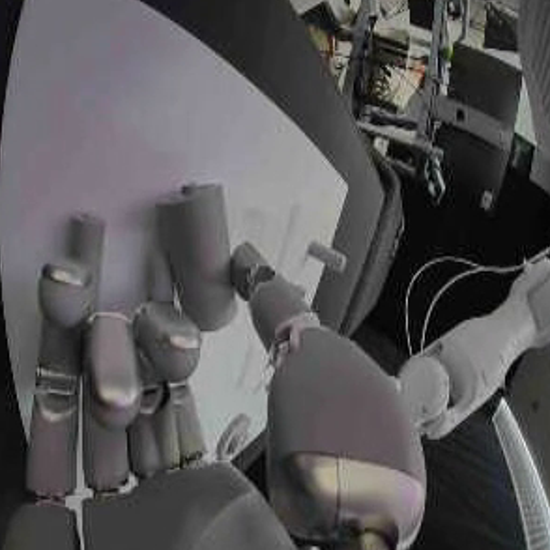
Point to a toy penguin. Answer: No toy penguin visible
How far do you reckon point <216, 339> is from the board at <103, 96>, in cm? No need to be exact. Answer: 16 cm
